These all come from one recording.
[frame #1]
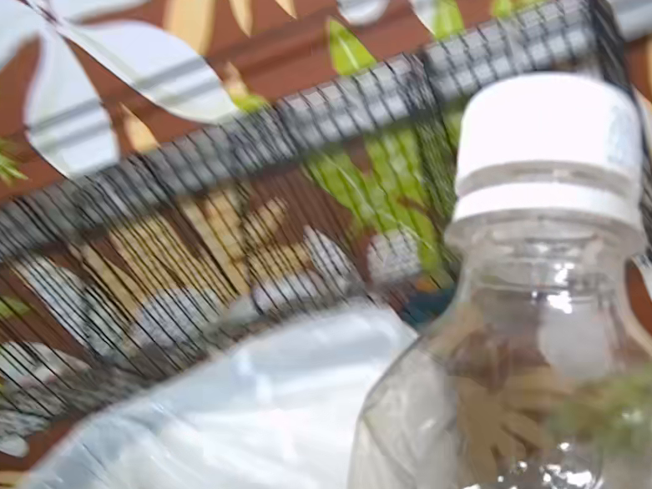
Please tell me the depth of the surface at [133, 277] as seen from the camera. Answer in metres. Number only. 0.580
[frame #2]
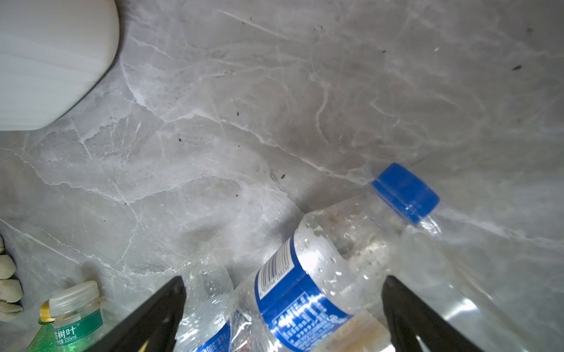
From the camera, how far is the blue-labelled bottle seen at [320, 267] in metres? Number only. 0.107
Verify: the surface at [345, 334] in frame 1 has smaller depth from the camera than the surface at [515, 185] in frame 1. nope
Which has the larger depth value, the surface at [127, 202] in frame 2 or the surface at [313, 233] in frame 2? surface at [127, 202] in frame 2
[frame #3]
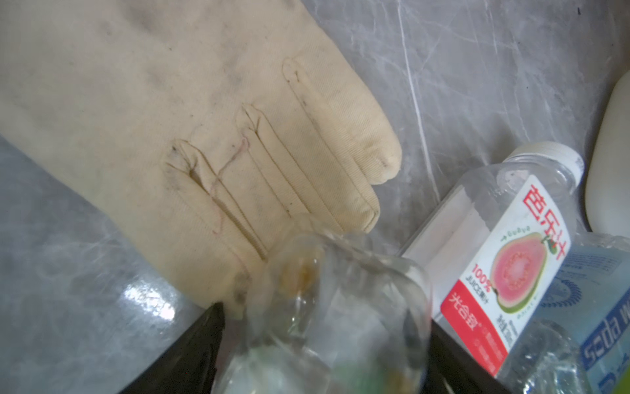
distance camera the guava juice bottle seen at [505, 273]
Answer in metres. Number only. 0.111
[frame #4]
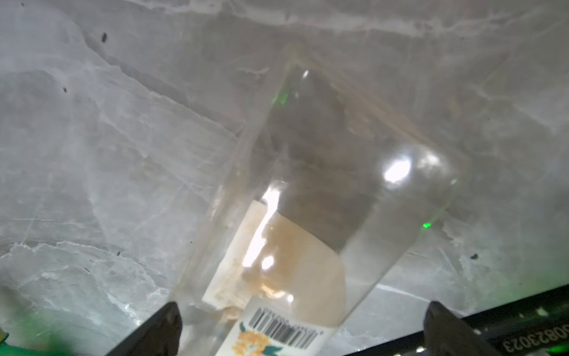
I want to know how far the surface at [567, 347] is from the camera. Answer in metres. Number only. 0.113
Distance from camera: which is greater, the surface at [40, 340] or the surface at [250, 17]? surface at [40, 340]
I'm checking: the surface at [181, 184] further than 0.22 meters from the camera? nope
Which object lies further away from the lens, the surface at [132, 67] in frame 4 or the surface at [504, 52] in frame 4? surface at [132, 67] in frame 4
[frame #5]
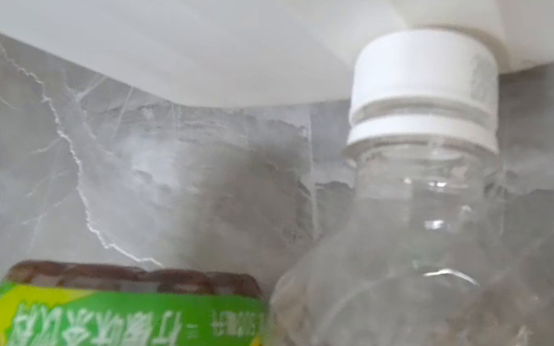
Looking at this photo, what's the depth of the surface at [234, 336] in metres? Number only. 0.096
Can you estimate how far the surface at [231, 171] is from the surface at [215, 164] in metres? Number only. 0.007
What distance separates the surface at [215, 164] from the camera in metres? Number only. 0.165
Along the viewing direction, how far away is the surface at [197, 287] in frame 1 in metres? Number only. 0.569
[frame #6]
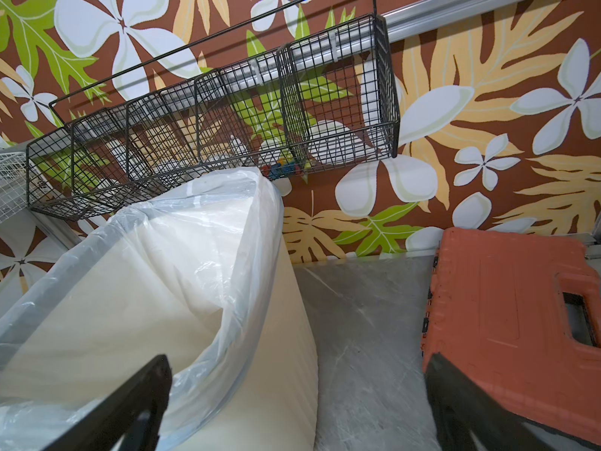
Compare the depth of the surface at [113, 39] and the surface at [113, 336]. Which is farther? surface at [113, 39]
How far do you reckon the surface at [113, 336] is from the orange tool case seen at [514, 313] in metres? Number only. 0.510
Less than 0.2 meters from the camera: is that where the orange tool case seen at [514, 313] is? nope
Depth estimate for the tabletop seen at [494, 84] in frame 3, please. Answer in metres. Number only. 0.180
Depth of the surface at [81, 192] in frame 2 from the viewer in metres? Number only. 0.236
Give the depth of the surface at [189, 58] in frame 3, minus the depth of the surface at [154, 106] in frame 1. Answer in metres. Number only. -0.399
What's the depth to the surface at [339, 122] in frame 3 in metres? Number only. 0.120
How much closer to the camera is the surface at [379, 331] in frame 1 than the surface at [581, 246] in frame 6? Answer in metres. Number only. 0.088
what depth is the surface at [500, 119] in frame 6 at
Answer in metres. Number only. 0.396
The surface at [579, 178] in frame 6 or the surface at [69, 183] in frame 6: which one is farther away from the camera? surface at [69, 183] in frame 6
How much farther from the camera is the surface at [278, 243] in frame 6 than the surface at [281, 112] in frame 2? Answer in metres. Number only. 0.065
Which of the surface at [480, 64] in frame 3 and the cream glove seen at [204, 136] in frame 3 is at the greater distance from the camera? surface at [480, 64] in frame 3
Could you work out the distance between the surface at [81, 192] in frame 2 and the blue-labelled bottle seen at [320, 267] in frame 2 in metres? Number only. 0.291
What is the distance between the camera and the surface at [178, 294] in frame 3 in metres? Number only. 0.106
